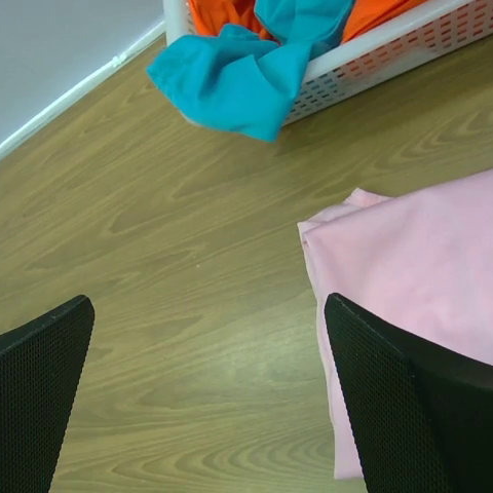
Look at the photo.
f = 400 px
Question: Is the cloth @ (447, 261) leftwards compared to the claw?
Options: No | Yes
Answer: No

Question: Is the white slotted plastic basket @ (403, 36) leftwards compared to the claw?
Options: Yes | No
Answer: No

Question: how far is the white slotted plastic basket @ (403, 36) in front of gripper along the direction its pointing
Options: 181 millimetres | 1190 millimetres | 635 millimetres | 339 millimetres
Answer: 181 millimetres

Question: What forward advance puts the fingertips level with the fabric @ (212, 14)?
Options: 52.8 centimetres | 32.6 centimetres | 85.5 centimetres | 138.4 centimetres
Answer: 32.6 centimetres

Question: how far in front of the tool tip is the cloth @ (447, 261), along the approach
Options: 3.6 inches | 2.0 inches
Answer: 3.6 inches

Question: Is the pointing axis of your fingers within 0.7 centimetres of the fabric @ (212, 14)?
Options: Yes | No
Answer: No

